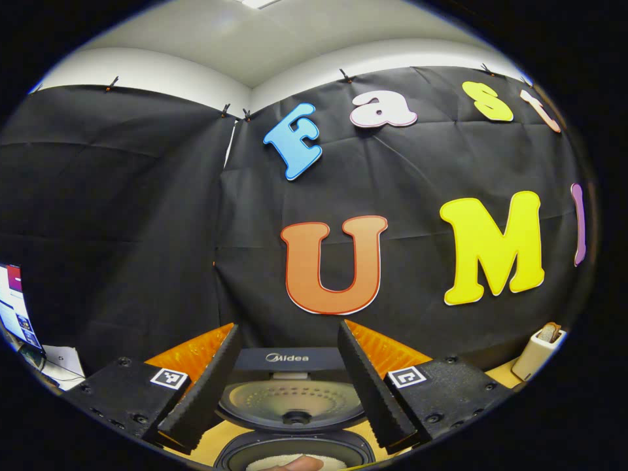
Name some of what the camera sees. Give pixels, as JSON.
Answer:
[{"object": "monitor", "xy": [11, 303]}, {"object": "rice cooker", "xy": [295, 360]}, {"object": "toaster", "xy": [539, 352]}, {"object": "pot", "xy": [243, 455]}]

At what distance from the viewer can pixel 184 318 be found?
1.767 feet

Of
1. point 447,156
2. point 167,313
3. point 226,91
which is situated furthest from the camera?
point 226,91

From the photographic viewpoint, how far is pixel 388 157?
51.9cm

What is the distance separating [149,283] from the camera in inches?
19.34

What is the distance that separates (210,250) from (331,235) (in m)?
0.430

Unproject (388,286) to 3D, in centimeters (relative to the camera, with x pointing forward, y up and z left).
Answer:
(46.0, -13.7, -17.9)

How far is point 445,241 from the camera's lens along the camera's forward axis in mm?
416

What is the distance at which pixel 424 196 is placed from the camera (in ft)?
1.494

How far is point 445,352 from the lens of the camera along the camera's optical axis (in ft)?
1.161

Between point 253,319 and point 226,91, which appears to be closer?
point 253,319

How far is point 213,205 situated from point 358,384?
2.555ft

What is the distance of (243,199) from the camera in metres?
0.700

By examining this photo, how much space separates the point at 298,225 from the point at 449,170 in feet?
1.501

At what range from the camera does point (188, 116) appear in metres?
0.642

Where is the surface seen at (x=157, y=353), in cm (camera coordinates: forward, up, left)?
(43.4, -45.5, 50.9)

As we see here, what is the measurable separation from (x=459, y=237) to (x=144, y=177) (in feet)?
3.167

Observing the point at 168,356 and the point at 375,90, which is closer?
the point at 168,356
